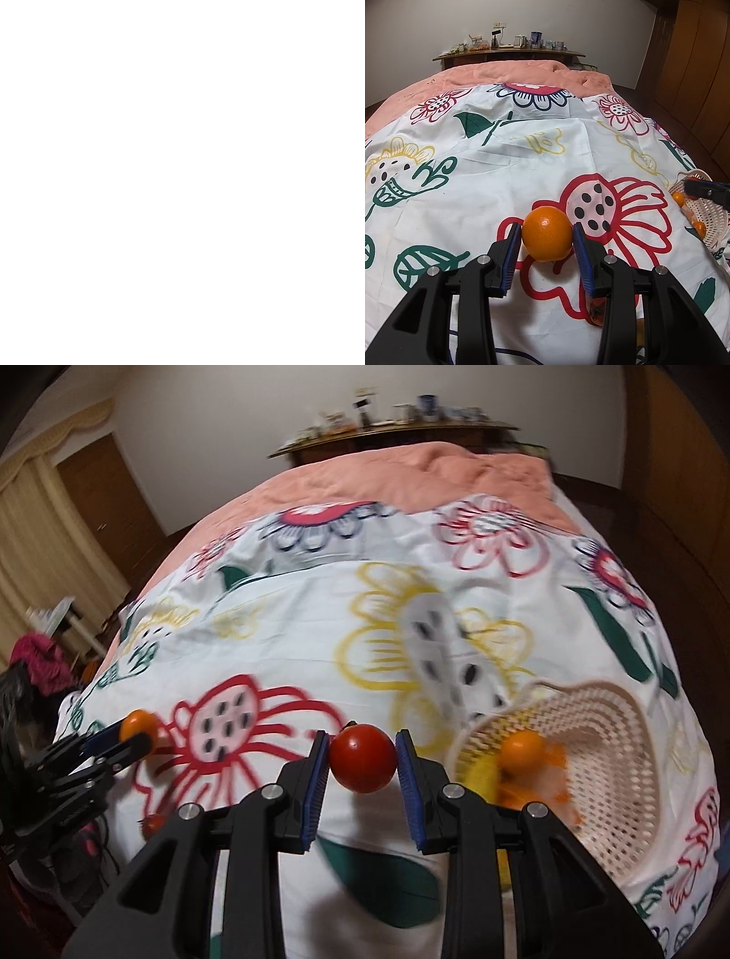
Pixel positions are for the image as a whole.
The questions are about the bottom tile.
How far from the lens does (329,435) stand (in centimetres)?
177.0

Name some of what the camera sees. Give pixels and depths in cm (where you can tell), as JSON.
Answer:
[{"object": "white basket", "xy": [607, 739]}, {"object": "red tomato", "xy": [363, 758], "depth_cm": 11.0}]

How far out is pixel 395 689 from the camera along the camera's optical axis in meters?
0.19

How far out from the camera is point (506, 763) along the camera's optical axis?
7.48 inches

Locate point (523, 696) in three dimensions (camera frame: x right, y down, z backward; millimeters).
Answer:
(119, 23, -183)

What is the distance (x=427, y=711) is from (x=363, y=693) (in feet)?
0.15

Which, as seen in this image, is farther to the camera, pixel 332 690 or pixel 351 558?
pixel 351 558

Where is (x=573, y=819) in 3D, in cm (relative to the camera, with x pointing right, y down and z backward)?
(17.4, 12.6, -15.6)

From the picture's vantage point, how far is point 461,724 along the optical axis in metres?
0.23

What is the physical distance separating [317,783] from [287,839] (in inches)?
1.01

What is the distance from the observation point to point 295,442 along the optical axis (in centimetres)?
192.1

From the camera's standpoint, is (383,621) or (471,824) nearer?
(471,824)

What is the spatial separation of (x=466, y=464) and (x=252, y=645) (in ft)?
2.83

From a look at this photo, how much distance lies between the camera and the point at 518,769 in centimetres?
18.5

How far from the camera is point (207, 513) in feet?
8.93

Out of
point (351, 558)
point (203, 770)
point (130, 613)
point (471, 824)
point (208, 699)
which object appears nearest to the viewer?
point (471, 824)

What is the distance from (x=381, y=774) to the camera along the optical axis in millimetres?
111

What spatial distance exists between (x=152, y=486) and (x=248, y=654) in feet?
13.20
